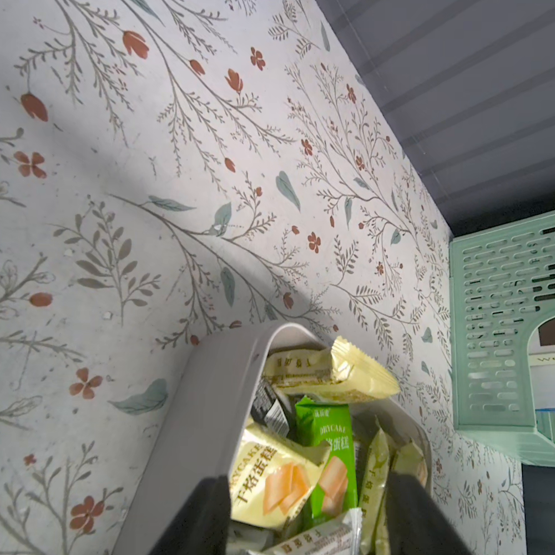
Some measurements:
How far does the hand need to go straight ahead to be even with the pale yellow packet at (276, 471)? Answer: Around 2.6 inches
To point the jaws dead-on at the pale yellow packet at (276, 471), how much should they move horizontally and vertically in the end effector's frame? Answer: Left: 0.5 inches, down: 3.1 inches
